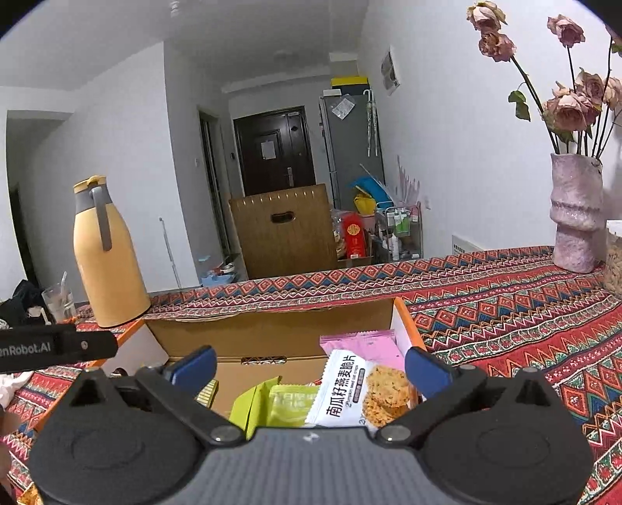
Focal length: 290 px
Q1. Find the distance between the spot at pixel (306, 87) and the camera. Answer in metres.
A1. Depth: 3.923m.

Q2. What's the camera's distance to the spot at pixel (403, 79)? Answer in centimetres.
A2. Approximately 155.1cm.

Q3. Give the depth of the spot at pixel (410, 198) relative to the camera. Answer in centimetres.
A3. Maybe 204.9cm.

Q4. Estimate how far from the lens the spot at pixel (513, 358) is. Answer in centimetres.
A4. 25.9cm.

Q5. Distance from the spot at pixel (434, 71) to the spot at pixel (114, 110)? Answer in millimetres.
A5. Somewhere around 2927mm.

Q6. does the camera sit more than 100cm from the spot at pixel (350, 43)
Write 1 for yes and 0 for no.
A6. 1

